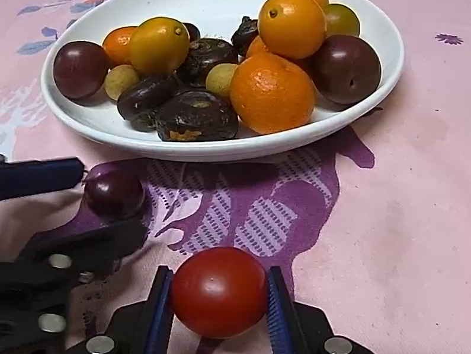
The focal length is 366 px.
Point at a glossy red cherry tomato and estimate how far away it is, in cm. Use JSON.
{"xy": [219, 291], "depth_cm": 10.3}
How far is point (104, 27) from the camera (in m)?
0.289
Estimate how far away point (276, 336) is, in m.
0.095
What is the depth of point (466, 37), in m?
0.259
